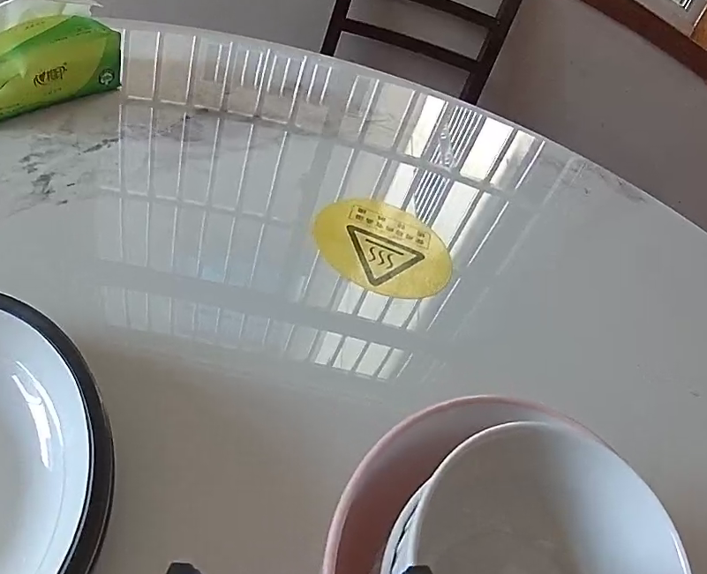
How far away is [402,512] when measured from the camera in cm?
14.3

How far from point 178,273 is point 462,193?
0.819 ft

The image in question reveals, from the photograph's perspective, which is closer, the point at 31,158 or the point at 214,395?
the point at 214,395

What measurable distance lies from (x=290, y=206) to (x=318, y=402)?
15.2 centimetres

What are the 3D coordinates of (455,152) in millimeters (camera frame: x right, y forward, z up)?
(95, 493, 128)

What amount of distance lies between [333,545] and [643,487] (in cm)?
11.3

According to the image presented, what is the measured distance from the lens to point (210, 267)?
30.0cm

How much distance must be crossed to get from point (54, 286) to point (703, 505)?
0.43 m

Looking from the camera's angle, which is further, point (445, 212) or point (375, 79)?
point (375, 79)

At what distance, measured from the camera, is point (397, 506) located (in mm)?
151

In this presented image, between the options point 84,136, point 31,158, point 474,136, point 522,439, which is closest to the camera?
point 522,439

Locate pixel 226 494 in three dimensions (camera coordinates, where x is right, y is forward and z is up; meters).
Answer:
(-0.054, 0.212, -0.087)

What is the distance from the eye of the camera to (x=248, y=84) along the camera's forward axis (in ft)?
1.57

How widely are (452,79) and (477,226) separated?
2.624ft

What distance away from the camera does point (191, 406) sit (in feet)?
0.77

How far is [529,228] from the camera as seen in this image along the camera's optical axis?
44.1 centimetres

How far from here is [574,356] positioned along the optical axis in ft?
1.14

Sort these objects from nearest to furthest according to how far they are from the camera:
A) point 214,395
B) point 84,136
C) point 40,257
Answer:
point 214,395
point 40,257
point 84,136

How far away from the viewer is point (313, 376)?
0.27 m

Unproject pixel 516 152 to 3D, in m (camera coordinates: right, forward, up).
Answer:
(0.171, 0.548, 0.150)

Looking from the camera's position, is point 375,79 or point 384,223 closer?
point 384,223

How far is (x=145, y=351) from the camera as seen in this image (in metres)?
0.25

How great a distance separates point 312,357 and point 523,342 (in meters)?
0.14
